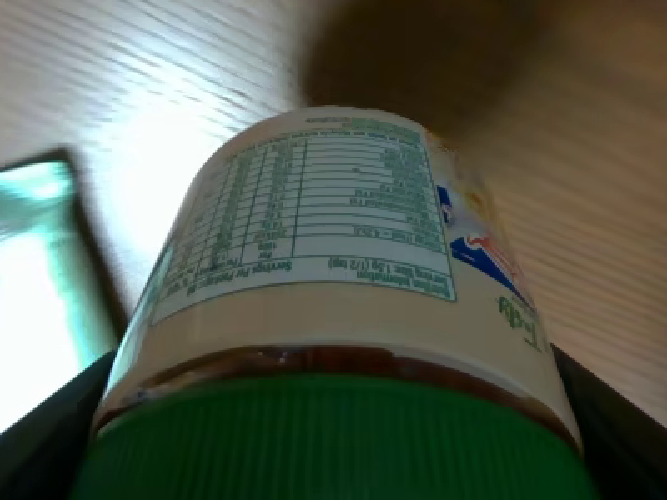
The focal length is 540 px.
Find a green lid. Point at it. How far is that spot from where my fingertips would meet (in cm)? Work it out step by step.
Where the fingertips would meet: pixel (318, 396), depth: about 9.5 cm
Green lid: pixel (285, 435), depth: about 5.1 cm
Ahead = object depth - fingertip depth = 5.1 - 9.5 = -4.4 cm
Right of the fingertips: about -0.3 cm
Down from the fingertips: about -1.2 cm
Straight-line distance = sqrt(ahead^2 + right^2 + down^2) = sqrt((-4.4)^2 + (-0.3)^2 + (-1.2)^2) = 4.6 cm
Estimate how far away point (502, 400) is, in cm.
6.1
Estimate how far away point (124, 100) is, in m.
0.15
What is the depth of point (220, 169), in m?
0.09
